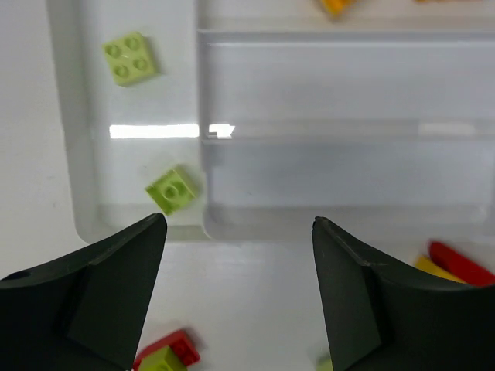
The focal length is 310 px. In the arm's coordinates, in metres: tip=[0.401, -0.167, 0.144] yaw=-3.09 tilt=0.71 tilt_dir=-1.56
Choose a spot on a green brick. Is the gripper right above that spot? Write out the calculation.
Green brick: at (164, 359)
Going straight down, the gripper lands at: (237, 183)
Offset right in the image: about -0.067 m
Offset up in the image: about -0.160 m
Image right, in the arm's axes = (cos(yaw), sin(yaw)) = (cos(-3.09), sin(-3.09)) = (-0.999, -0.052)
Image up, in the arm's axes = (-sin(yaw), cos(yaw)) = (0.052, -0.999)
Move = offset right * image right + offset up * image up = -0.067 * (-0.999, -0.052) + (-0.160) * (0.052, -0.999) = (0.059, 0.163) m
Target = tip + move = (0.401, -0.167) + (0.059, 0.163) = (0.460, -0.004) m
Distance to move = sqrt(0.059^2 + 0.163^2) = 0.173 m
Lined up (within 0.02 m)? 0.173 >= 0.02, so no
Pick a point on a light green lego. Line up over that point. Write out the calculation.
Light green lego: at (128, 54)
Going straight down, the gripper lands at: (237, 183)
Offset right in the image: about -0.084 m
Offset up in the image: about 0.104 m
Image right, in the arm's axes = (cos(yaw), sin(yaw)) = (cos(-3.09), sin(-3.09)) = (-0.999, -0.052)
Image up, in the arm's axes = (-sin(yaw), cos(yaw)) = (0.052, -0.999)
Move = offset right * image right + offset up * image up = -0.084 * (-0.999, -0.052) + 0.104 * (0.052, -0.999) = (0.089, -0.100) m
Target = tip + move = (0.401, -0.167) + (0.089, -0.100) = (0.490, -0.267) m
Distance to move = sqrt(0.089^2 + (-0.100)^2) = 0.134 m
Lined up before the move (within 0.02 m)? 0.134 >= 0.02, so no
